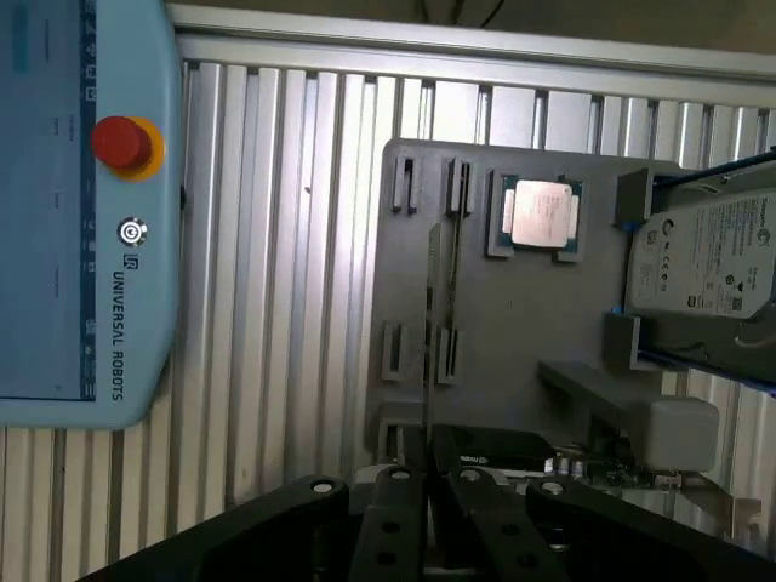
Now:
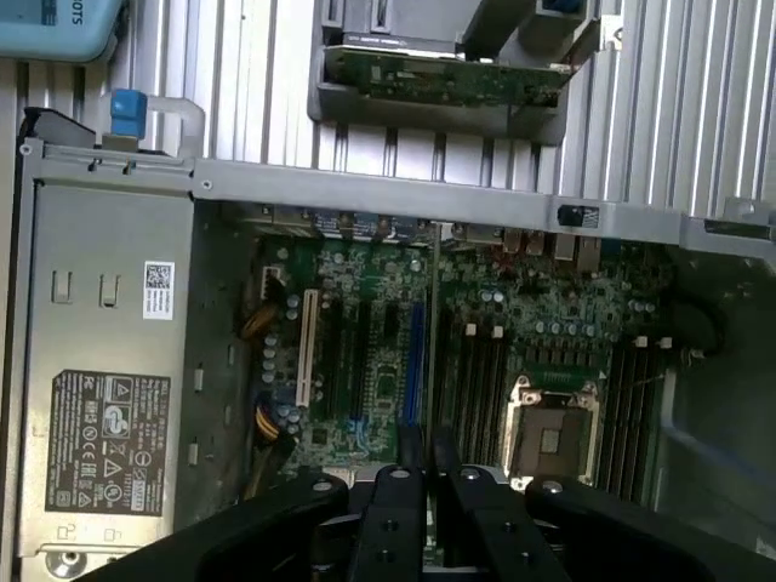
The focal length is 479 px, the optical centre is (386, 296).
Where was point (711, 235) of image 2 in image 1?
out of view
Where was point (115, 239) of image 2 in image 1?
out of view
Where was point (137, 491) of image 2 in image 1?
out of view
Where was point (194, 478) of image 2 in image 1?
out of view
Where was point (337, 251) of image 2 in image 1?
out of view
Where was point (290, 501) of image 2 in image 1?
on the gripper
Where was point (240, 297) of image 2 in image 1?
out of view
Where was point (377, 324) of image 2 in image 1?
out of view
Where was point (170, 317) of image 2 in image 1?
out of view
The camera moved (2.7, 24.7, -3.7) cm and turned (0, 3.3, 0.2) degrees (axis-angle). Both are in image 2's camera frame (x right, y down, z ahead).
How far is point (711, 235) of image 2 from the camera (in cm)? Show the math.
In image 1: out of view, so can't triangulate
Depth: about 24.2 cm
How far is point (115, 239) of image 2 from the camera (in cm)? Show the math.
In image 1: out of view, so can't triangulate
Depth: about 20.7 cm
